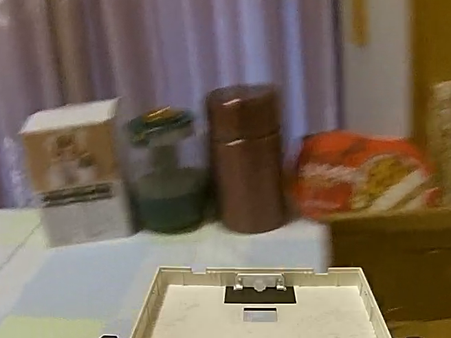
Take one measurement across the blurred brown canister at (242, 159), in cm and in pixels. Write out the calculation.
True size ≈ 10.0 cm
Endpoints: (210, 162), (283, 156)
Size in the image = √((283 − 210)² + (162 − 156)²) = 73 px
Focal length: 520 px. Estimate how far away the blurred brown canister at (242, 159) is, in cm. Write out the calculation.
Distance = focal length × true size ÷ size in the image = 520 × 10.0 ÷ 73 = 71.2 cm
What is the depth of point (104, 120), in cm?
66.3
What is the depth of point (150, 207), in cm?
71.9
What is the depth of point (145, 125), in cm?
69.3
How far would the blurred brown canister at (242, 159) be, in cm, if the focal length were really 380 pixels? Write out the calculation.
Distance = focal length × true size ÷ size in the image = 380 × 10.0 ÷ 73 = 52.1 cm
